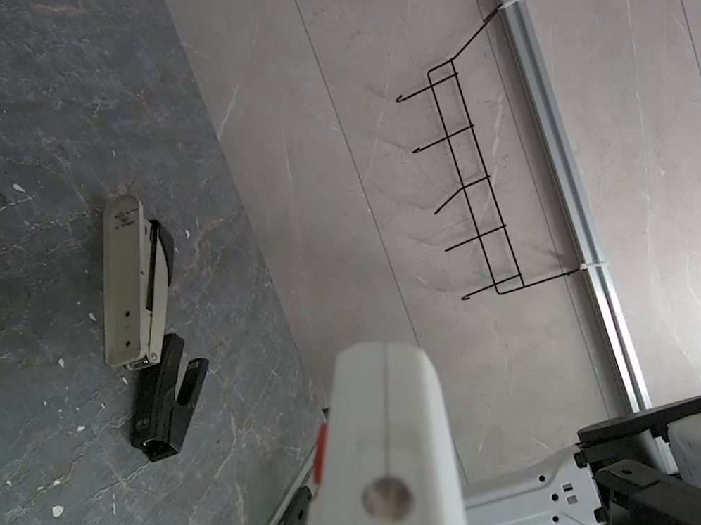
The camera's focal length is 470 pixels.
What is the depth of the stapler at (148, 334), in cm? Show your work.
True size ~ 22.1 cm
Edge pixels: (110, 201), (181, 445)
Apparent size = sqrt((181 - 110)**2 + (445 - 201)**2) = 254 px
Distance from the camera = focal length * true size / apparent size = 470 * 22.1 / 254 = 40.9 cm
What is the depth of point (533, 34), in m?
0.667
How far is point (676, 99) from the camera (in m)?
0.671
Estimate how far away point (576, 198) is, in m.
0.694
